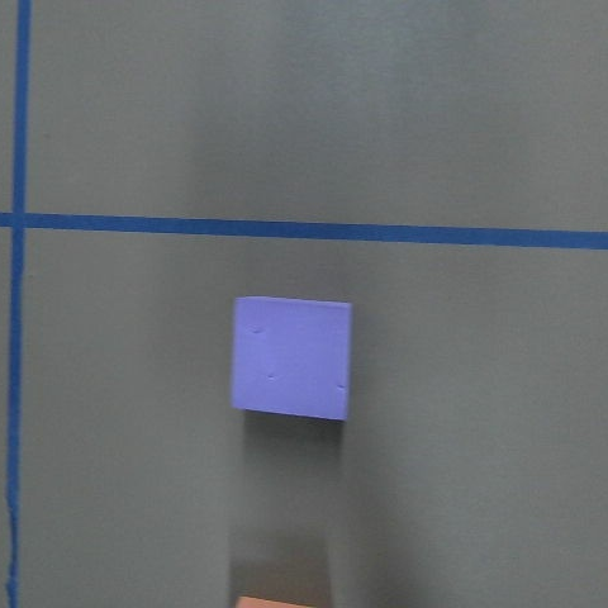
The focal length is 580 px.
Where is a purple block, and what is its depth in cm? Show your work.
Position in the image: (291, 342)
Edge pixels: (233, 355), (349, 360)
Span in pixels = √((349 − 233)² + (360 − 355)²) = 116 px
Actual span ≈ 6.2 cm
Depth = focal length × actual span / span in pixels = 580 × 6.2 / 116 = 31.0 cm
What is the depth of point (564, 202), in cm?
33.8
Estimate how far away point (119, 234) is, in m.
0.393
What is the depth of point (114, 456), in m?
0.398
